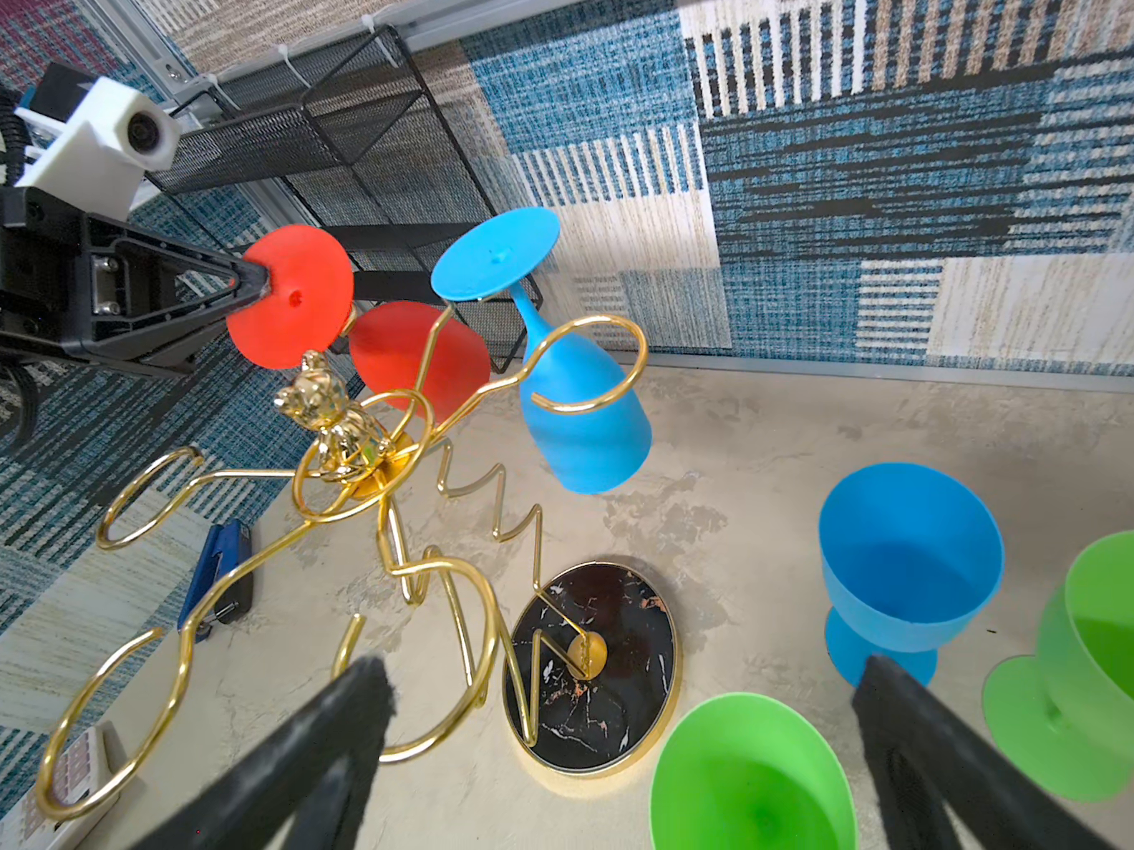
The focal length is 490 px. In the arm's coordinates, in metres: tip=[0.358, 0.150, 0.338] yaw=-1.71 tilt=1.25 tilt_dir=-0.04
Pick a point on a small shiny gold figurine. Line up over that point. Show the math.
Small shiny gold figurine: pixel (324, 407)
Spot straight below the gripper: (764, 845)
Gap right in the picture ≈ -0.119 m
Gap up in the picture ≈ 0.105 m
Picture right, in the arm's axes = (cos(yaw), sin(yaw)) = (cos(-1.71), sin(-1.71)) = (-0.139, -0.990)
Picture up, in the arm's axes = (-sin(yaw), cos(yaw)) = (0.990, -0.139)
Move = gap right · picture right + gap up · picture up = -0.119 · (-0.139, -0.990) + 0.105 · (0.990, -0.139) = (0.120, 0.103) m
Target = tip + move = (0.358, 0.150) + (0.120, 0.103) = (0.478, 0.253) m
Distance to move = √(0.120² + 0.103²) = 0.158 m
Already lined up (within 0.02 m)? 0.158 ≥ 0.02, so no
